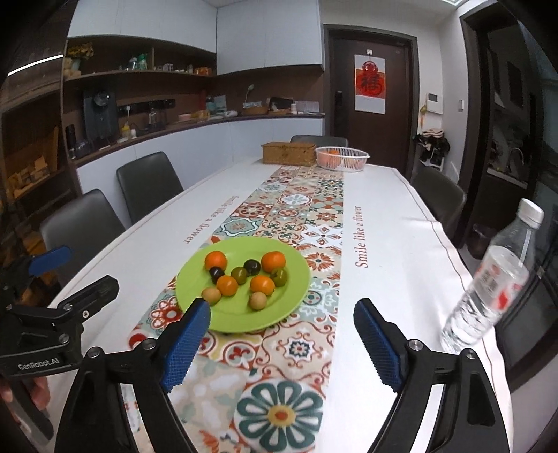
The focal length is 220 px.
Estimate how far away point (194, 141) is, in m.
1.388
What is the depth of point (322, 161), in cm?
94.4
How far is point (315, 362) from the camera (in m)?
0.228
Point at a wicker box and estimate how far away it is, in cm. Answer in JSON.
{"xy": [279, 153], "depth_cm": 98.2}
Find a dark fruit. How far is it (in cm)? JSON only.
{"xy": [253, 266], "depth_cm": 34.6}
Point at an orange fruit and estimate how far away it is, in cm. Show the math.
Pixel: (227, 285)
Endpoints: (220, 277), (234, 294)
Apparent span = sqrt((234 - 220)**2 + (294 - 277)**2) = 22 px
Actual span ~ 3.3 cm
Distance from the camera = focal length * actual span / apparent span = 220 * 3.3 / 22 = 33.0 cm
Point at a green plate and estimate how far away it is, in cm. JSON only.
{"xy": [231, 313], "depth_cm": 28.4}
